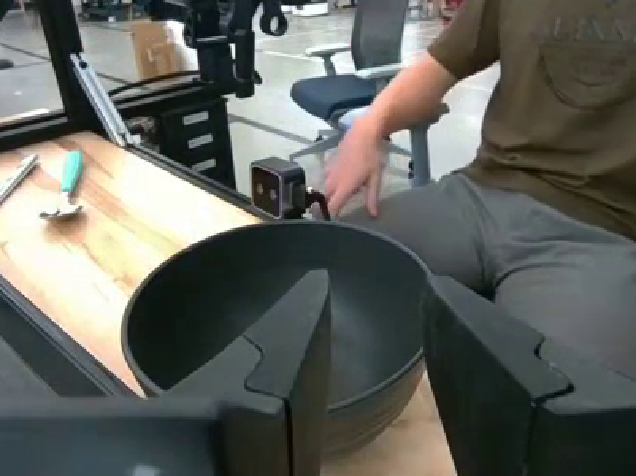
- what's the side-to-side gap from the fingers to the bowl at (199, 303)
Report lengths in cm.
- About 8.5 centimeters to the left, I think.
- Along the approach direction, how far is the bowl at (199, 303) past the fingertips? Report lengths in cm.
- 16.0 centimeters or so.
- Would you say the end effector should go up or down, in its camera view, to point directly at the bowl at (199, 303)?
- Needs to go down.
